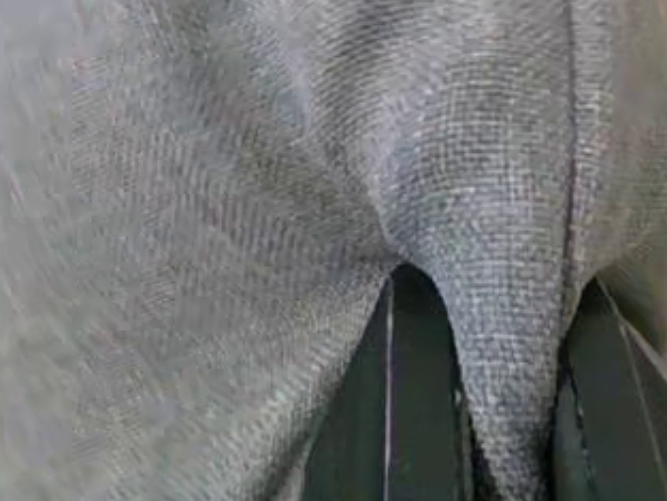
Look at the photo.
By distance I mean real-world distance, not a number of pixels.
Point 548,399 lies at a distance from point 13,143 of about 9.1 cm.
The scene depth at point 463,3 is 9.3 cm.
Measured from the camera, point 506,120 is 8.5 cm away.
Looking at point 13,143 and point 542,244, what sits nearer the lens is point 542,244.
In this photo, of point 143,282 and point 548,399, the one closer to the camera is point 548,399.
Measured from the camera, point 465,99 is 8.6 cm away.
